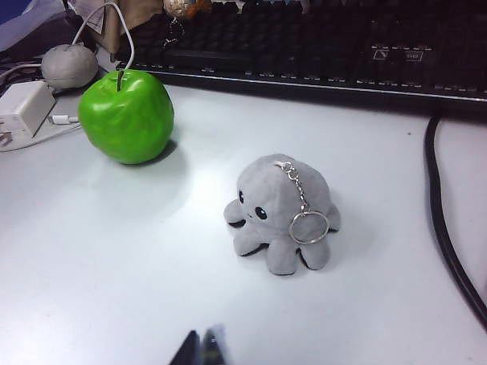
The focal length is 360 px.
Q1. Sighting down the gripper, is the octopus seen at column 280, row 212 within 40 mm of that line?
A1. No

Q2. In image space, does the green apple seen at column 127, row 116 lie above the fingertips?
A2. Yes

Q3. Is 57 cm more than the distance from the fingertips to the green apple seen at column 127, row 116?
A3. Yes

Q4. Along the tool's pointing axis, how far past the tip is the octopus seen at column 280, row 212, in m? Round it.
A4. About 0.12 m

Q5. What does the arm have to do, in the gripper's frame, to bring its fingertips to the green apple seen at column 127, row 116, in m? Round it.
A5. Left 0.08 m / down 0.02 m / forward 0.22 m

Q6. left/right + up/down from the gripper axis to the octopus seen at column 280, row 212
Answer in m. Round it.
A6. Right 0.03 m / down 0.05 m

